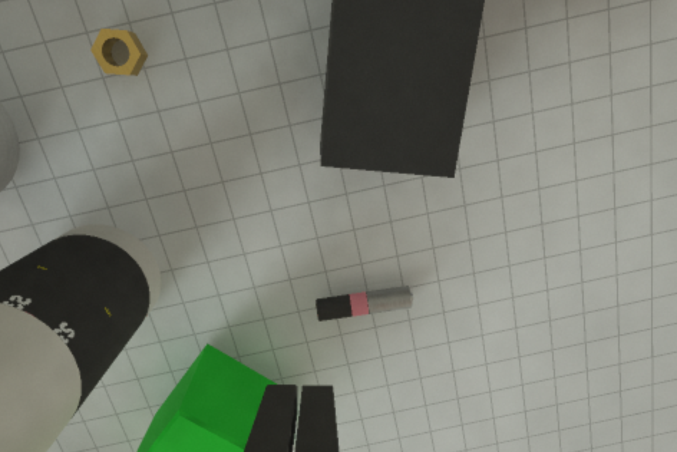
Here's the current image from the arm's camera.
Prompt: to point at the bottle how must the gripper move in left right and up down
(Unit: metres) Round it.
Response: left by 0.07 and up by 0.01

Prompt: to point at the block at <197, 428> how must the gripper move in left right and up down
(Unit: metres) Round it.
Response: left by 0.04 and down by 0.04

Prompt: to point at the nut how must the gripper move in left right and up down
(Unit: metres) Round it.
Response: left by 0.08 and up by 0.09

